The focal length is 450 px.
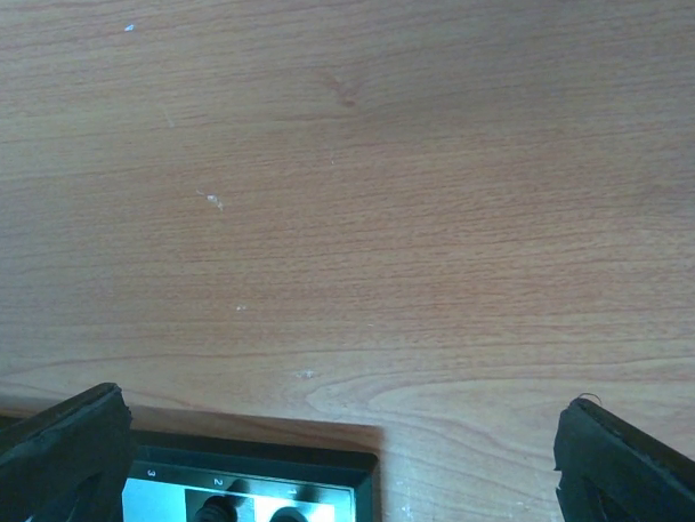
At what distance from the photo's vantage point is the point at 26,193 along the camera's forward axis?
8.34 inches

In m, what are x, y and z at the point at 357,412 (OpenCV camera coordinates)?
(0.004, 0.061, 0.179)

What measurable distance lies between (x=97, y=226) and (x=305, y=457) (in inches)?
5.45

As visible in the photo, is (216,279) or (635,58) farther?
(216,279)

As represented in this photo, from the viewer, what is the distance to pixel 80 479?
79 mm

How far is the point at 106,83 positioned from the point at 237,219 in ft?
0.289

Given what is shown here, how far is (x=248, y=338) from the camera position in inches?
7.43

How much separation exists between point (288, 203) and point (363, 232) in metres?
0.033

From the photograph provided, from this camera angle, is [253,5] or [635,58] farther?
[253,5]

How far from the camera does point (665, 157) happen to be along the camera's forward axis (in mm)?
146

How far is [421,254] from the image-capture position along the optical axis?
0.168m

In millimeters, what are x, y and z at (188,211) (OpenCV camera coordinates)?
(-68, -21, 191)

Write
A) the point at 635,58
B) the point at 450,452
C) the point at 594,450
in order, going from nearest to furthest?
the point at 594,450, the point at 635,58, the point at 450,452

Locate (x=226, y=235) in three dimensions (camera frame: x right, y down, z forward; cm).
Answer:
(-5.1, -1.1, 18.7)

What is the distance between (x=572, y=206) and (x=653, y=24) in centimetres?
6.2

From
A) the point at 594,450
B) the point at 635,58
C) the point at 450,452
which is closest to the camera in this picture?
the point at 594,450

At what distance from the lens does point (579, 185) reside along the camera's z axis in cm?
15.3

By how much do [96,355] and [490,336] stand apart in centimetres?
17.8

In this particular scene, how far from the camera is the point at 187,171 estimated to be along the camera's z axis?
0.189m

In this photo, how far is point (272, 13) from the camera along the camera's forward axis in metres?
0.175

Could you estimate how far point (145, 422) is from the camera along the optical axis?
0.205 m

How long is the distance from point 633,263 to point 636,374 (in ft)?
0.126
